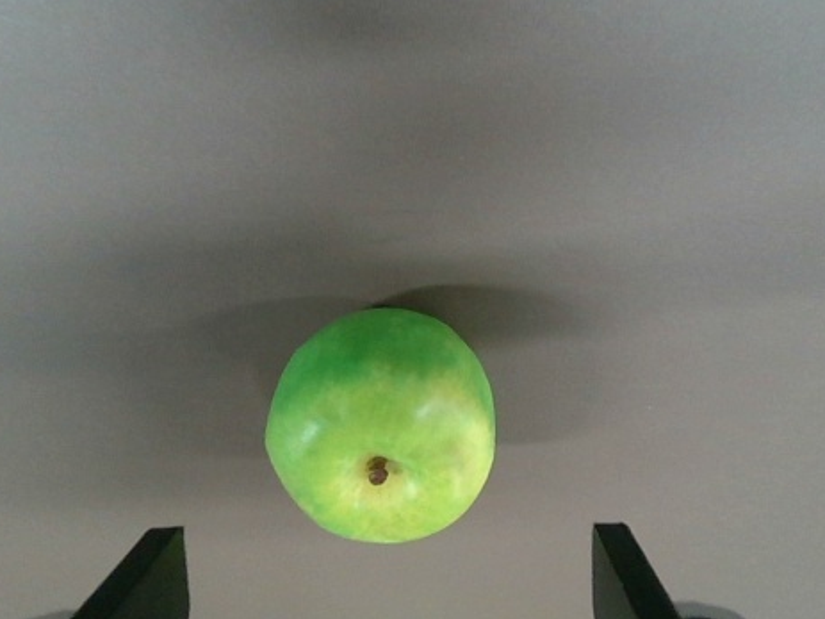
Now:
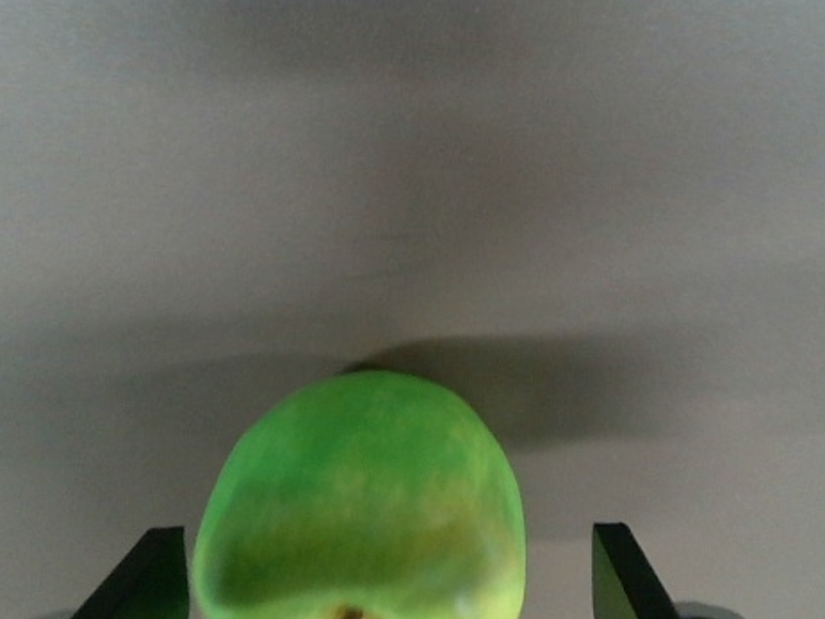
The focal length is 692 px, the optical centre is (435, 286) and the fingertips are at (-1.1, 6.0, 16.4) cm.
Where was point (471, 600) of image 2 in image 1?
[458, 451]
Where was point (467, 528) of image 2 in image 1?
[457, 404]
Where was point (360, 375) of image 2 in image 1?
[381, 309]
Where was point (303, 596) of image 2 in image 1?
[346, 446]
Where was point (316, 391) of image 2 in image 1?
[351, 318]
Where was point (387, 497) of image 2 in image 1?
[405, 379]
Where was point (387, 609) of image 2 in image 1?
[402, 455]
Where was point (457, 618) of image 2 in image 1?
[449, 463]
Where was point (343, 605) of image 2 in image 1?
[372, 454]
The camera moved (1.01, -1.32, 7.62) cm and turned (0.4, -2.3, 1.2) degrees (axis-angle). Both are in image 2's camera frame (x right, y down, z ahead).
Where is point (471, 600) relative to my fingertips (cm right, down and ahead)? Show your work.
Same point in image 1: (458, 451)
Lens distortion: small
Corrected for the turn = (458, 451) rotated by (-0.4, 2.3, -1.2) degrees = (489, 456)
Shift in y = 456 - 600 = -144 px
Pixels from centre = 456 - 286 = 170 px
Depth = (focal length * move down - pixels from centre * move ahead) / shift = (692 * (-1.32) - 170 * 7.62) / (-144) = (-913.44 - 1295.4) / (-144) = -2208.84 / (-144) = 15.3 cm
Right of the camera = (x - centre x) * depth / focal length = (471 - 435) * 15.3 / 692 = 0.8 cm
Down from the camera = (y - centre y) * depth / focal length = (600 - 286) * 15.3 / 692 = 6.9 cm
From the fingertips = (right, down, depth) - fingertips = (0.8, 6.9, 15.3) - (-1.1, 6.0, 16.4) = (1.9, 0.9, -1.1) cm
Between the fingers? yes
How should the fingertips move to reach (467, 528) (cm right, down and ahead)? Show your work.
Same point in image 1: (457, 404)
Lens distortion: small
Corrected for the turn = (457, 404) rotated by (-0.4, 2.3, -1.2) degrees = (487, 408)
Shift in y = 408 - 528 = -120 px
Pixels from centre = 408 - 286 = 122 px
Depth = (focal length * move down - pixels from centre * move ahead) / shift = (692 * (-1.32) - 122 * 7.62) / (-120) = (-913.44 - 929.64) / (-120) = -1843.08 / (-120) = 15.4 cm
Right of the camera = (x - centre x) * depth / focal length = (467 - 435) * 15.4 / 692 = 0.7 cm
Down from the camera = (y - centre y) * depth / focal length = (528 - 286) * 15.4 / 692 = 5.4 cm
From the fingertips = (right, down, depth) - fingertips = (0.7, 5.4, 15.4) - (-1.1, 6.0, 16.4) = (1.8, -0.6, -1.0) cm
Between the fingers? yes
